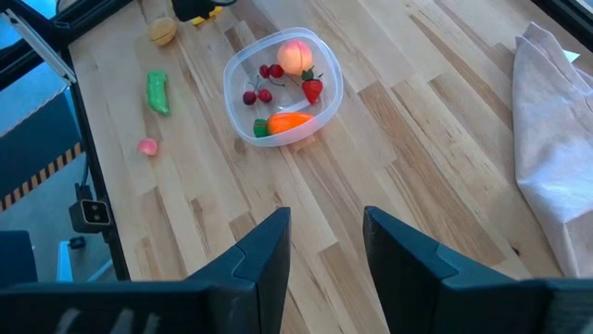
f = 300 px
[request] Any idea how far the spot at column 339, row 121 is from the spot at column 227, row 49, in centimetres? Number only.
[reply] 25.9
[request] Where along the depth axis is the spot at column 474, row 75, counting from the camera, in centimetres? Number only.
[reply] 42.6
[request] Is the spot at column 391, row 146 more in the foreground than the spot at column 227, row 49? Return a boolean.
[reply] true
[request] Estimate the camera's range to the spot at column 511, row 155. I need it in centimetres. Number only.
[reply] 38.6
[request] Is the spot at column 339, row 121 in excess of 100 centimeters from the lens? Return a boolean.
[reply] false
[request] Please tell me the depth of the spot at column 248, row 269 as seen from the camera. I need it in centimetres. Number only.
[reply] 6.3
